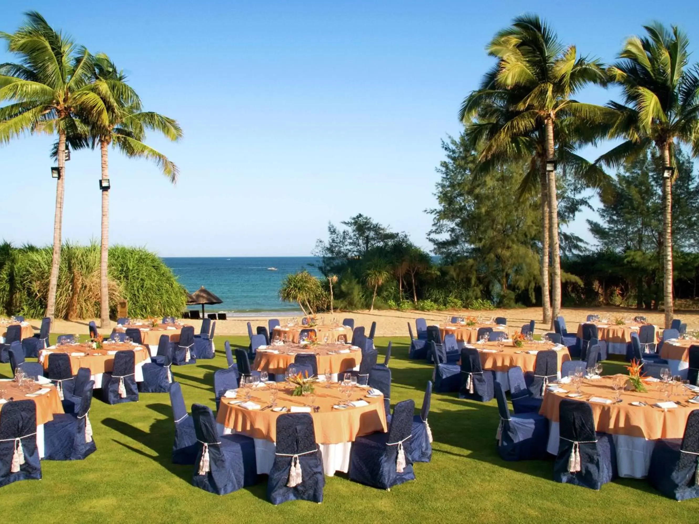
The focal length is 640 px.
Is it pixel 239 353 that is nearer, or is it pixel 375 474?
pixel 375 474

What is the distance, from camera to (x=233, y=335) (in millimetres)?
22491

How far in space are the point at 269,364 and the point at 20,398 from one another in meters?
4.82

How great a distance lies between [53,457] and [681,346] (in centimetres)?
1181

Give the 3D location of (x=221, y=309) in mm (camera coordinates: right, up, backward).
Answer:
(-11238, -4149, -55542)

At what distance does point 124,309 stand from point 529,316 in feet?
58.0

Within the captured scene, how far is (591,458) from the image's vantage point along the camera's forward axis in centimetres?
718

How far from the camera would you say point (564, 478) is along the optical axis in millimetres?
7283

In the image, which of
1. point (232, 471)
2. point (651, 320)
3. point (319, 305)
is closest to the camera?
point (232, 471)

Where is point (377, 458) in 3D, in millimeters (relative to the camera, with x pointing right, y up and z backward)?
(308, -2208, -7153)

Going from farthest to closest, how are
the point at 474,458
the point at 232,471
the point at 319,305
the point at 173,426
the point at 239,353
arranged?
1. the point at 319,305
2. the point at 239,353
3. the point at 173,426
4. the point at 474,458
5. the point at 232,471

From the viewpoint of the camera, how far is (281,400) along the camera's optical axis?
26.1 feet

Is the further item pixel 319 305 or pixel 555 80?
pixel 319 305

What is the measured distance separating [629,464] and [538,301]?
2785 centimetres

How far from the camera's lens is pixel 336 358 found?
11.9m

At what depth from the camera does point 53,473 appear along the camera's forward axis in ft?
24.7

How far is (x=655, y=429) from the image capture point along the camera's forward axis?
731 cm

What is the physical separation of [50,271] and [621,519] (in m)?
24.2

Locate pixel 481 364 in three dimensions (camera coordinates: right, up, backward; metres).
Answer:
(2.52, -1.96, -12.16)

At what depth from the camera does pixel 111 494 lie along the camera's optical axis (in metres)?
6.92

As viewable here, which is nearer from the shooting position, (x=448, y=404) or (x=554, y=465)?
(x=554, y=465)

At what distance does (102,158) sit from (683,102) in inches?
757

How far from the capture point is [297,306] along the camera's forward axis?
167ft
